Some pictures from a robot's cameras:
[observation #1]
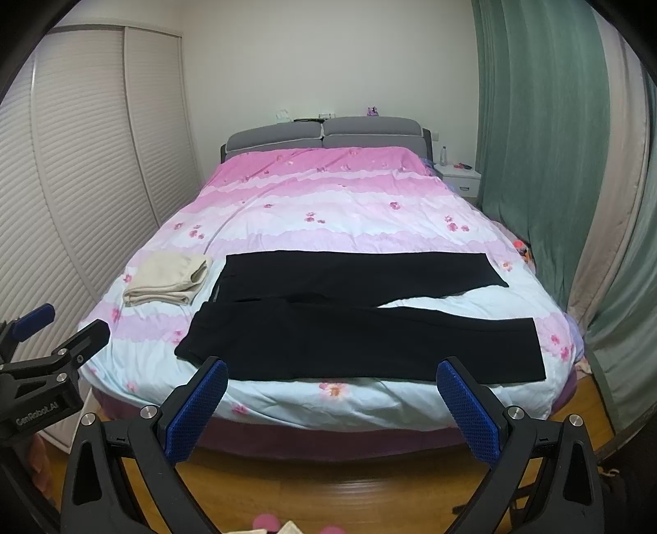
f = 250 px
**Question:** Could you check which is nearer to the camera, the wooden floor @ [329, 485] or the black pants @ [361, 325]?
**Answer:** the black pants

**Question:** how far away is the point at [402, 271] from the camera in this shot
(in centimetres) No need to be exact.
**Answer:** 72cm

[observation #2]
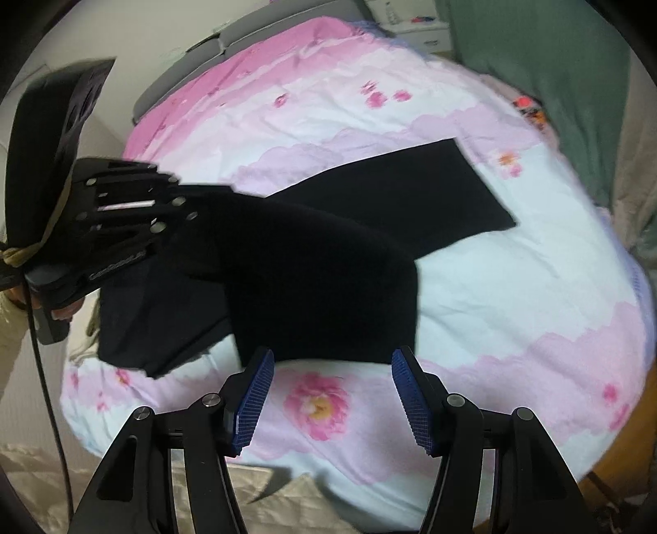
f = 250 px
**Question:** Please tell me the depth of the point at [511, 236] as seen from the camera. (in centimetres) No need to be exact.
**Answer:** 24cm

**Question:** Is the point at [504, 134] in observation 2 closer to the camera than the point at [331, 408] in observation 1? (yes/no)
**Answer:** yes

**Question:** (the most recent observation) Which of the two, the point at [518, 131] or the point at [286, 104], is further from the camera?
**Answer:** the point at [286, 104]

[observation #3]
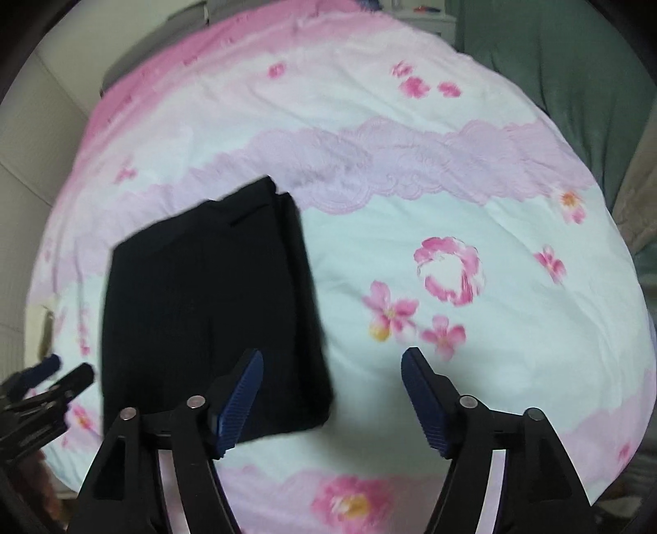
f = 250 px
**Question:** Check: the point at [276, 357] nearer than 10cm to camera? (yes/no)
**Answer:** no

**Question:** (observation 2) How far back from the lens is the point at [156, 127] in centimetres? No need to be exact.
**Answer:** 93cm

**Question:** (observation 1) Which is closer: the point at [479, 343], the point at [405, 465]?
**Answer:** the point at [479, 343]

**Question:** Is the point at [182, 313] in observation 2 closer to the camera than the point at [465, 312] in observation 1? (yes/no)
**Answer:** yes

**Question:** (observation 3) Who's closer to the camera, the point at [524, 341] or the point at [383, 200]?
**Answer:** the point at [524, 341]

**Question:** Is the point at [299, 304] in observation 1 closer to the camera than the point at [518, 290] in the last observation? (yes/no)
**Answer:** no

